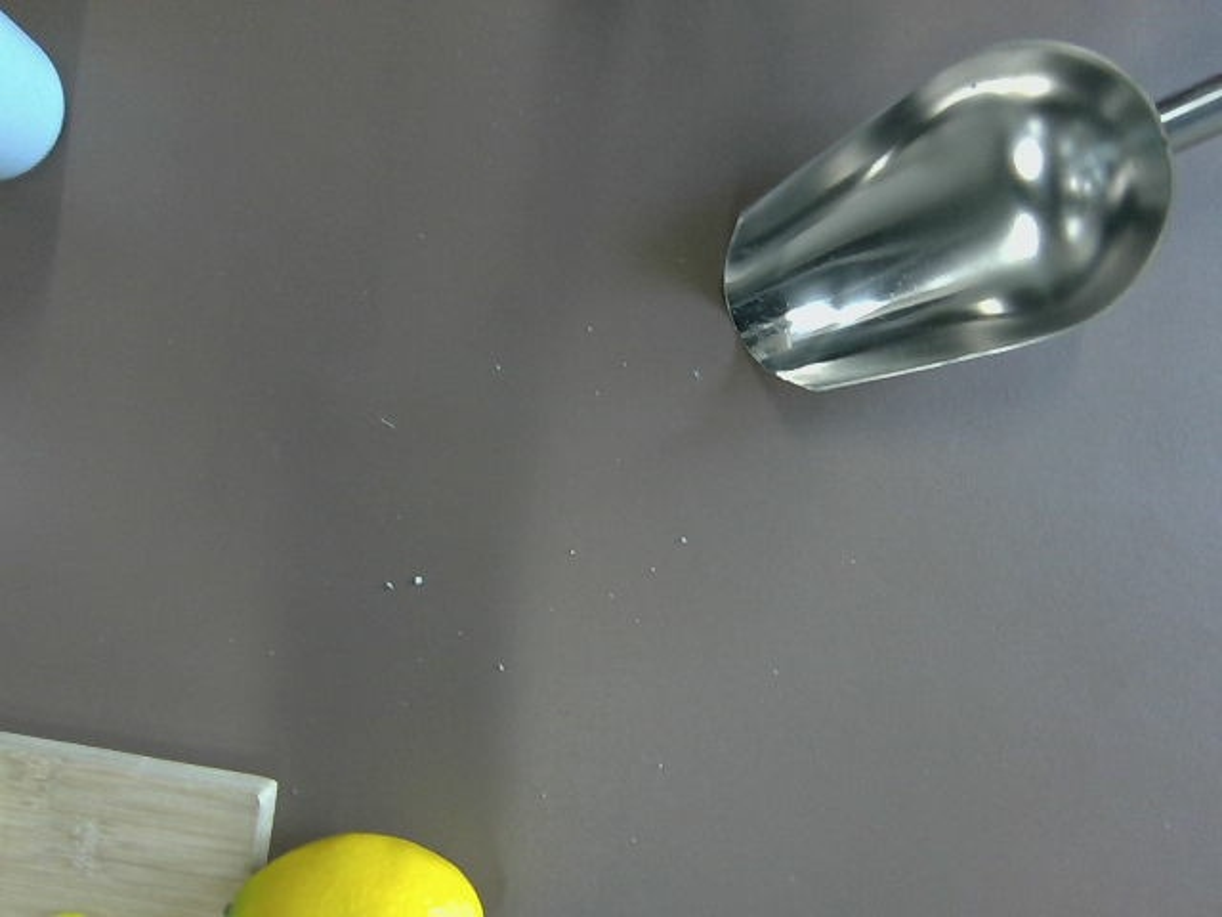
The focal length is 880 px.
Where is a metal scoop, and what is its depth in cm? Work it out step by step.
Location: (990, 211)
Edge pixels: (922, 88), (1046, 336)
Size in the image = √((1046 - 922)² + (336 - 88)²) = 277 px
Real size ≈ 9.6 cm
Distance = focal length · real size / size in the image = 880 · 9.6 / 277 = 30.5 cm
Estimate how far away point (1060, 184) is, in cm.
30.8
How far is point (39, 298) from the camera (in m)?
0.336
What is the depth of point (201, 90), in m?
0.334
